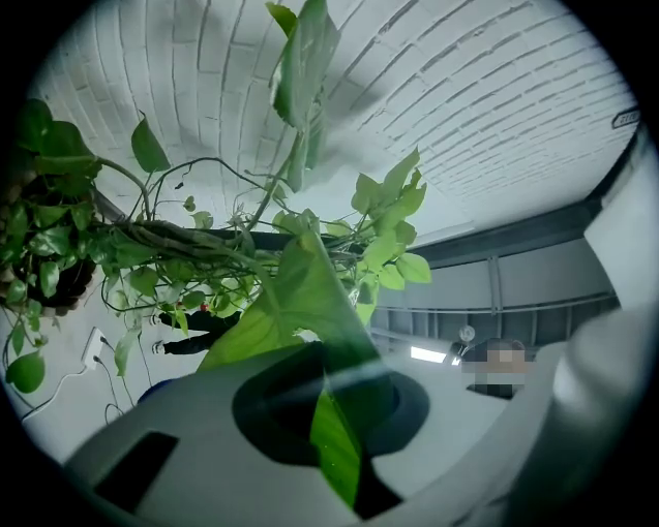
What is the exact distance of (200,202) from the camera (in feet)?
2.117

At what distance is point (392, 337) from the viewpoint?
272.0cm

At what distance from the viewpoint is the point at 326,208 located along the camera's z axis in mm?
887

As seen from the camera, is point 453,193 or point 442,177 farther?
point 453,193

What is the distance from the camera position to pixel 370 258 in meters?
0.433

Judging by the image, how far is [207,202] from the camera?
0.663m

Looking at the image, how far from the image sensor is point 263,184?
2.041 ft

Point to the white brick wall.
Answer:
[465, 112]

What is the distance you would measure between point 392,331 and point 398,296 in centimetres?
88.8

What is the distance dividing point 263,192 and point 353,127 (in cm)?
49.1

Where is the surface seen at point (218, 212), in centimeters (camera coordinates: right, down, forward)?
(-65.1, -30.2, 78.2)

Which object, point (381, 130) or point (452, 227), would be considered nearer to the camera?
point (381, 130)

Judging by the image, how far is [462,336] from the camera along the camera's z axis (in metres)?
1.518

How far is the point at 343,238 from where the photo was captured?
51.4 cm

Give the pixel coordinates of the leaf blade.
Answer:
[299, 300]

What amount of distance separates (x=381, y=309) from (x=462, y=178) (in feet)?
8.493

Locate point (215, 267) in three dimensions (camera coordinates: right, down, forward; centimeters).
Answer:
(-28.3, 0.9, 33.8)

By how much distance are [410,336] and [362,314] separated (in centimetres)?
256.5

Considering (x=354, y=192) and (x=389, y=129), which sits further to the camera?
(x=354, y=192)
